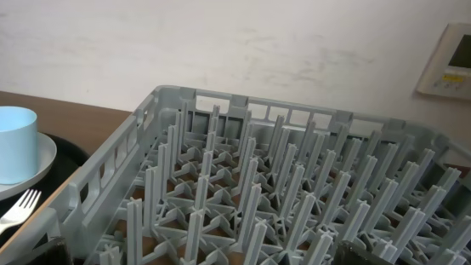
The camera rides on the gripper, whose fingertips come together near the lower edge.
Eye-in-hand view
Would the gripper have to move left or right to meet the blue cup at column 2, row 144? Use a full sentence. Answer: The lateral correction needed for the blue cup at column 2, row 144 is to the left.
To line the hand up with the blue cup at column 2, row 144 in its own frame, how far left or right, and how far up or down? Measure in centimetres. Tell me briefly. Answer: Move the gripper 23.6cm left and 5.4cm down.
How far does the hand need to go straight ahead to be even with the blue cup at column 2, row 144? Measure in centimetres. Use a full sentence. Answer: Ignoring sideways offset, the blue cup at column 2, row 144 is ahead of the fingertips along the tool axis by 22.3cm.
